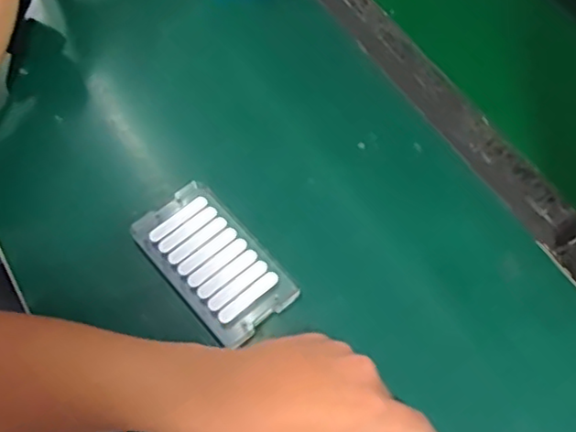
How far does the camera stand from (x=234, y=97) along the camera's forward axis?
531 millimetres

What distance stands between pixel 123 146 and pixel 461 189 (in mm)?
278

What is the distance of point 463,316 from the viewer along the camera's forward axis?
458 mm

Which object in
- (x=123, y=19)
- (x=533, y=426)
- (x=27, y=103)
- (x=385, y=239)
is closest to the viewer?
(x=533, y=426)

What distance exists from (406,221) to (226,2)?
27.0 centimetres

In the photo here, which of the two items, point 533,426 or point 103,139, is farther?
point 103,139

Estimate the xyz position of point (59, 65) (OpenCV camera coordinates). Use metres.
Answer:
(-0.200, -0.132, 0.553)

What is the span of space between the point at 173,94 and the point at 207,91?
1.13 inches

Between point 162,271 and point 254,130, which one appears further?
point 254,130

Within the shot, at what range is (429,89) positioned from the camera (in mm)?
540

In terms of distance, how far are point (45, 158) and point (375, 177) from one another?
10.59 inches

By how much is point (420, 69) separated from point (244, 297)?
260 millimetres

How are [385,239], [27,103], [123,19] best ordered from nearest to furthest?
1. [385,239]
2. [27,103]
3. [123,19]

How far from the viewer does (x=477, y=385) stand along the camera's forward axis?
43.8cm

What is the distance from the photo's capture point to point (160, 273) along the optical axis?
463 mm

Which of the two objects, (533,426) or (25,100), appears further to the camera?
(25,100)

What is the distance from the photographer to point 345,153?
1.683 feet

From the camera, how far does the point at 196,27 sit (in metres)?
0.570

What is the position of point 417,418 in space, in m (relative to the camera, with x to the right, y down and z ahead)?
(0.075, 0.119, 0.365)

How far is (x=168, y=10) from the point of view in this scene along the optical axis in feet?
1.958

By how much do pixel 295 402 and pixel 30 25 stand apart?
0.449m

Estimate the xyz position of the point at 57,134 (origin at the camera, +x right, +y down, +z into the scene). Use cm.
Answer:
(-19.0, -6.7, 52.1)

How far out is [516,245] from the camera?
0.476 m
